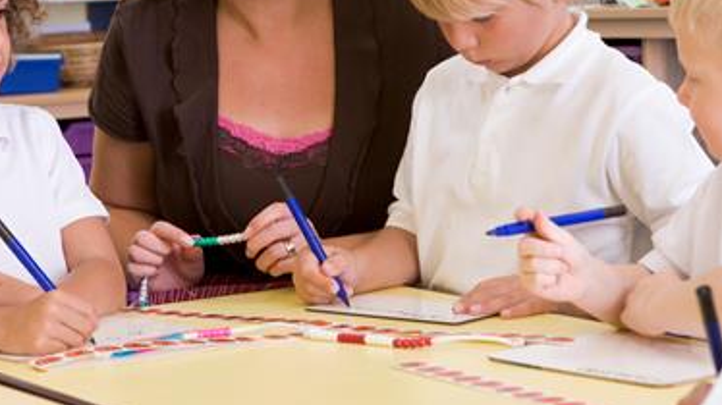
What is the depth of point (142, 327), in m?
1.617
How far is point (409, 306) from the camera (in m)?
1.667
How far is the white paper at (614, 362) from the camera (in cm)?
134.6
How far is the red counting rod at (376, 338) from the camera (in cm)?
146.1
